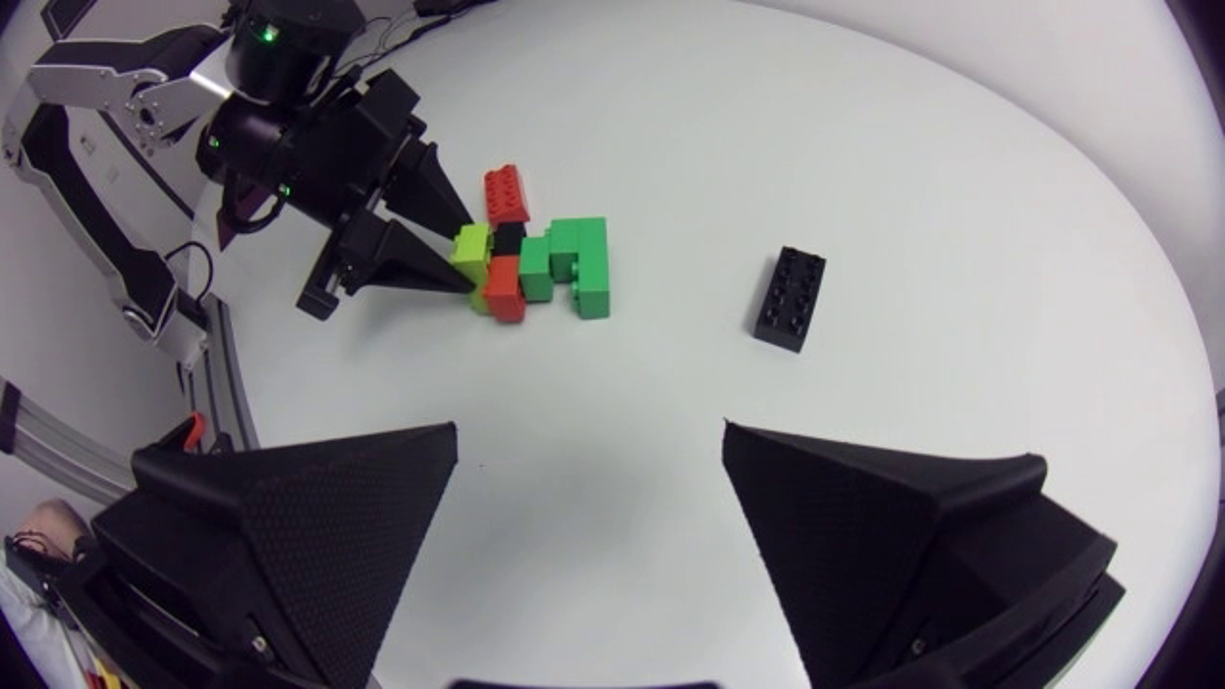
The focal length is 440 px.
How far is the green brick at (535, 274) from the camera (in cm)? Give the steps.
True span ≈ 4.4 cm
Edges: (535, 238), (535, 301)
Span in pixels = 301 - 238 = 63 px
Distance from the camera = focal length × true span / span in pixels = 440 × 4.4 / 63 = 30.7 cm
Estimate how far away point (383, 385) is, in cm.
30.7
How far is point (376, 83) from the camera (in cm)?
17.3
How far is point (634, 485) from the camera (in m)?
0.231
